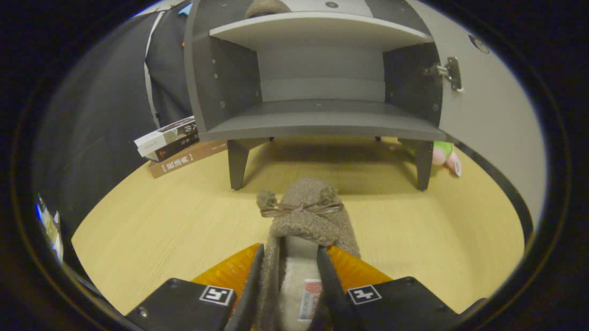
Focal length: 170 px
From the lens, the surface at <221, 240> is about 19.1 centimeters away.
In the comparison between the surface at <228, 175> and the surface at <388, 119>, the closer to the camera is the surface at <388, 119>.
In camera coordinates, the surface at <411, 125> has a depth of 19.6 centimeters.
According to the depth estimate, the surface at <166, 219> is 22.9 centimeters from the camera.
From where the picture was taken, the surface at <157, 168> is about 36.7 centimeters away.
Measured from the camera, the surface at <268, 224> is 21.2 centimeters away.
